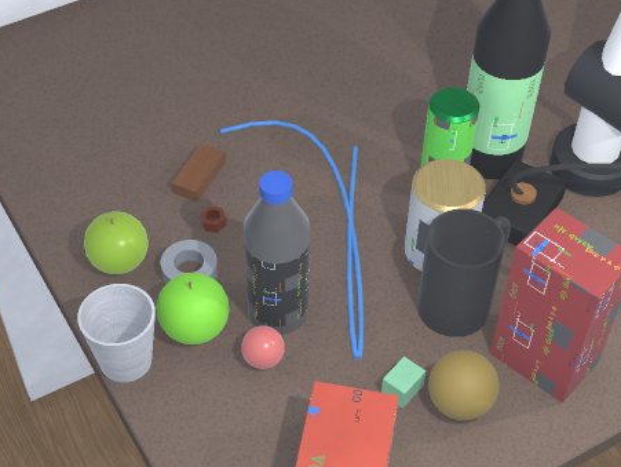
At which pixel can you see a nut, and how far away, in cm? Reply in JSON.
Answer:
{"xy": [214, 214], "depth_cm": 124.8}

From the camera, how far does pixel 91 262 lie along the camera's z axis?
1.175 meters

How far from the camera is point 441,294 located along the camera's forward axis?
1.106 metres

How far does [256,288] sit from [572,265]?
303 mm

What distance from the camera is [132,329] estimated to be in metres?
1.126

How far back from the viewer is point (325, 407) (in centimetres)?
101.2

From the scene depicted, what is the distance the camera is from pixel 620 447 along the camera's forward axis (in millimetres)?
2005

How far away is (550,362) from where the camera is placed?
1076mm

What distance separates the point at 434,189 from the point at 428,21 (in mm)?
416

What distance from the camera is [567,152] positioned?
4.186 feet

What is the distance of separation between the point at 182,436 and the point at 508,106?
490 millimetres

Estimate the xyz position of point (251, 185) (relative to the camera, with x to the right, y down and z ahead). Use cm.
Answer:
(-6.8, -5.5, 128.5)

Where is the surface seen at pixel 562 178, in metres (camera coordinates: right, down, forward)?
(0.284, -0.062, 1.279)

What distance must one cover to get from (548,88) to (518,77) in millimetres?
230

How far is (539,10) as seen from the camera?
44.99 inches

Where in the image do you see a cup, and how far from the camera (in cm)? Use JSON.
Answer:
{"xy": [119, 324], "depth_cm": 112.1}

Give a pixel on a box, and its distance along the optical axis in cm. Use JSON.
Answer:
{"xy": [561, 303], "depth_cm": 101.2}
